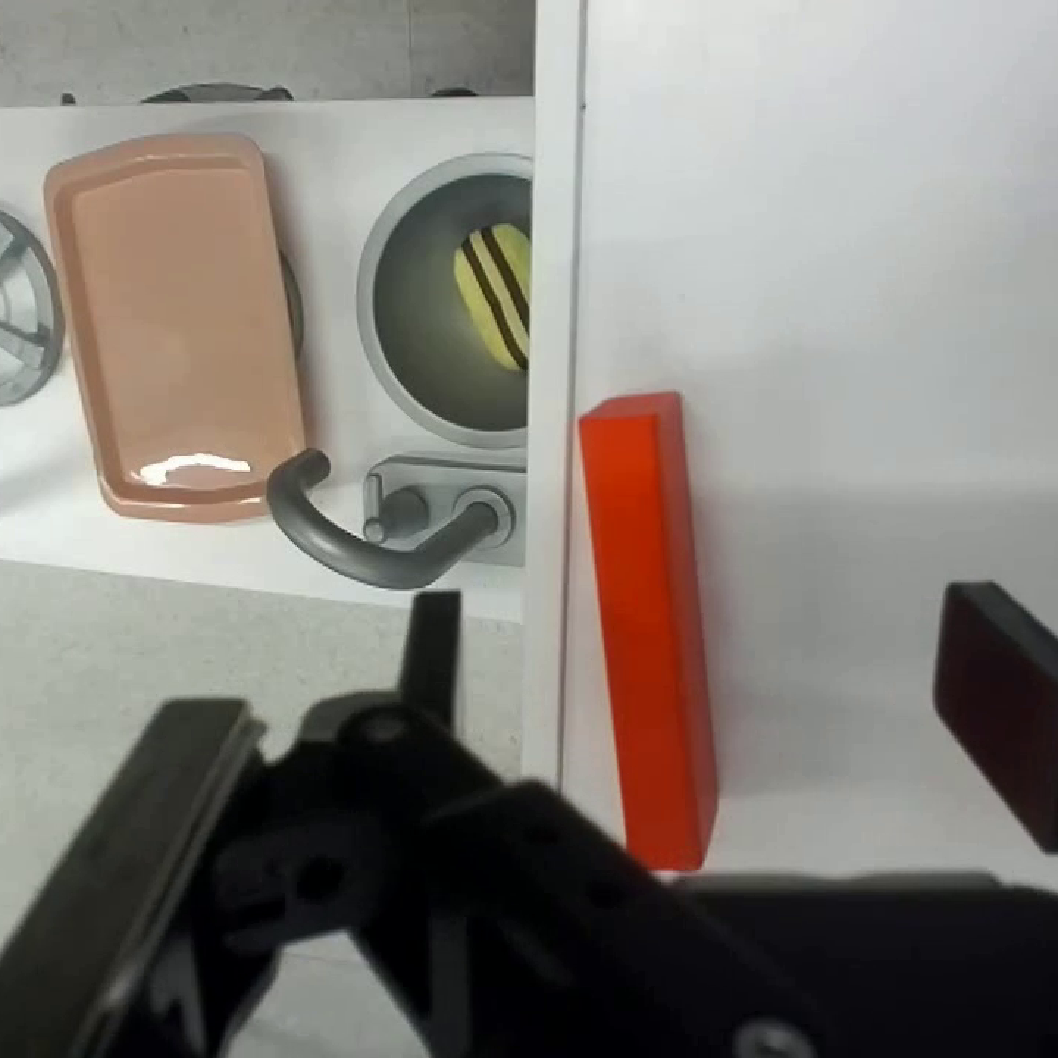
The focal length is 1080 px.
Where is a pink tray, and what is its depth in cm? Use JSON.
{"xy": [182, 324], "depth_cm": 65.8}
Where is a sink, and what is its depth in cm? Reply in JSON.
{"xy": [445, 397], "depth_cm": 64.8}
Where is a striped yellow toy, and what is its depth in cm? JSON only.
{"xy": [498, 296], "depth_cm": 63.9}
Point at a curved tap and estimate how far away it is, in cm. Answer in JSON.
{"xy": [373, 559], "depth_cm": 50.2}
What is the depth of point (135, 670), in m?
1.35
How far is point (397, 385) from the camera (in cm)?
63.9
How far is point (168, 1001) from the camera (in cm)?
8.6
